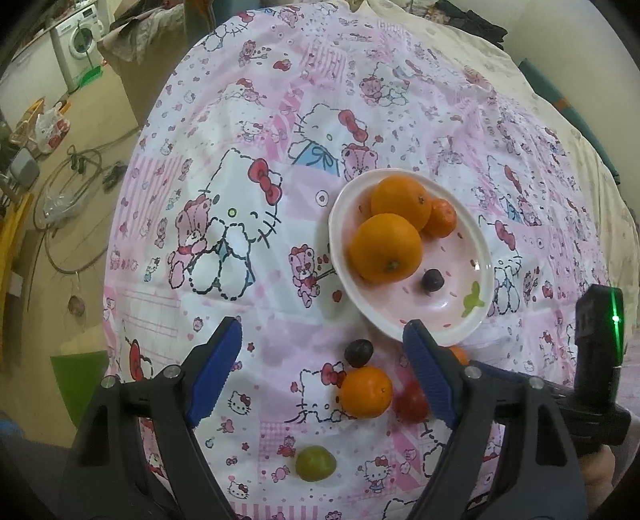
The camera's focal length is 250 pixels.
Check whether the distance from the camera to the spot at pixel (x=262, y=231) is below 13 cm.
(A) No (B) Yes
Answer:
A
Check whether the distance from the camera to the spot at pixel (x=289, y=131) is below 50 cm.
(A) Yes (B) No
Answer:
A
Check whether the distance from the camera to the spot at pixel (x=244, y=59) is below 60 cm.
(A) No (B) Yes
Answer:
B
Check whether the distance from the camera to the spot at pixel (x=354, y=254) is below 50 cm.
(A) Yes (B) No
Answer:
A
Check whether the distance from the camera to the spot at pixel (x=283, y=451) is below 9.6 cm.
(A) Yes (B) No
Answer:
B
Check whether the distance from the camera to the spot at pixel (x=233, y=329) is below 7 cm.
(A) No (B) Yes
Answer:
A
